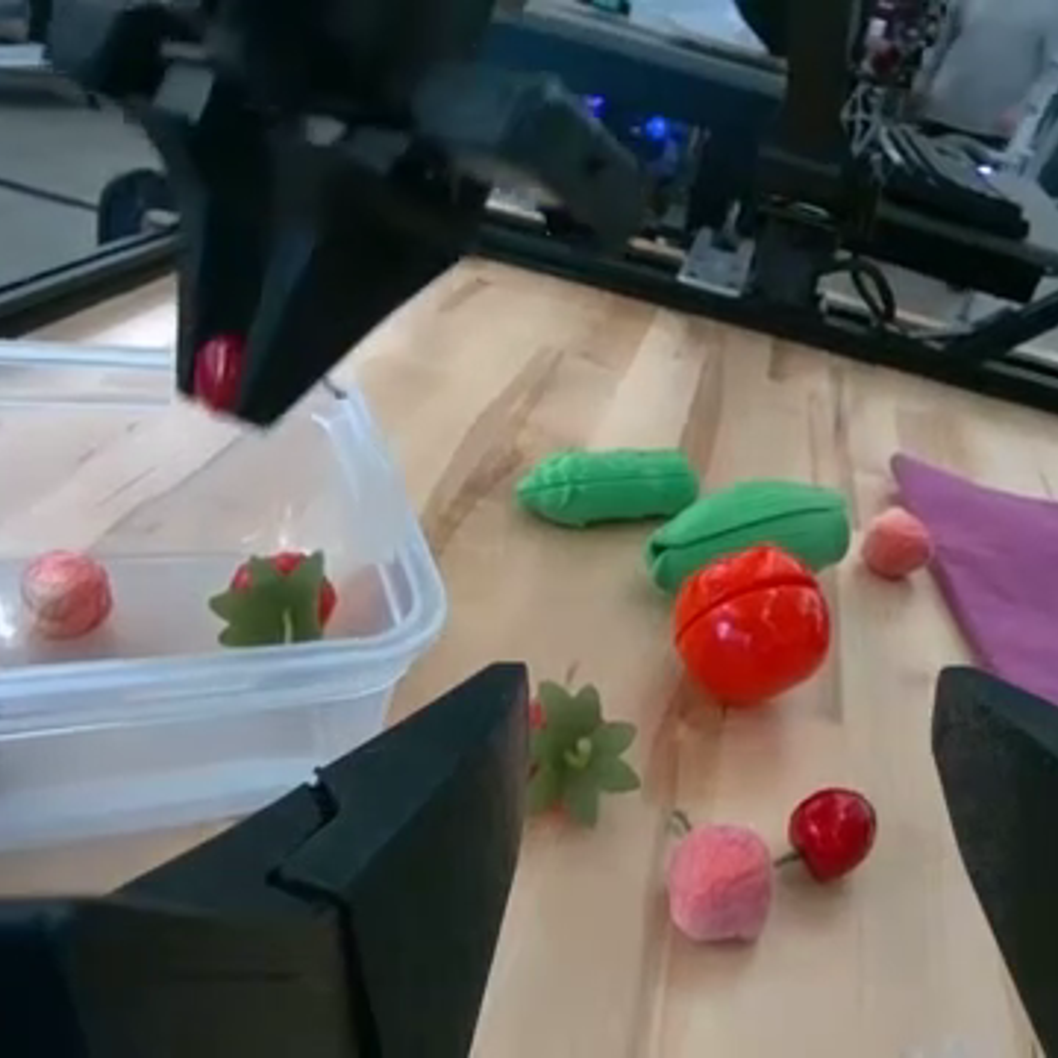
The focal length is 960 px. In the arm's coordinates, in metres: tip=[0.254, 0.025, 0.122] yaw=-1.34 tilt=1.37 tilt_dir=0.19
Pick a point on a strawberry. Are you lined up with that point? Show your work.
Strawberry: at (277, 598)
Going straight down, the gripper lands: below the picture
Error right in the picture ≈ -0.099 m
Error up in the picture ≈ 0.147 m
Picture right, in the arm's axes = (cos(yaw), sin(yaw)) = (cos(-1.34), sin(-1.34)) = (0.229, -0.973)
Picture up, in the arm's axes = (-sin(yaw), cos(yaw)) = (0.973, 0.229)
Move = error right × picture right + error up × picture up = -0.099 × (0.229, -0.973) + 0.147 × (0.973, 0.229) = (0.120, 0.130) m
Target = tip + move = (0.254, 0.025) + (0.120, 0.130) = (0.374, 0.155) m
Distance to move = √(0.120² + 0.130²) = 0.177 m
Lined up (within 0.02 m)? 0.177 ≥ 0.02, so no
